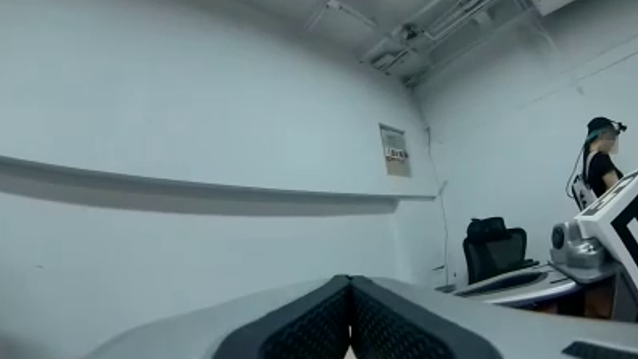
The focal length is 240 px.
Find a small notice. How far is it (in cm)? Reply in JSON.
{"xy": [393, 150], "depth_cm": 231.7}
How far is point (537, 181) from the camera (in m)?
1.860
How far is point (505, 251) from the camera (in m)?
1.368
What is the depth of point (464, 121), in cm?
246.7
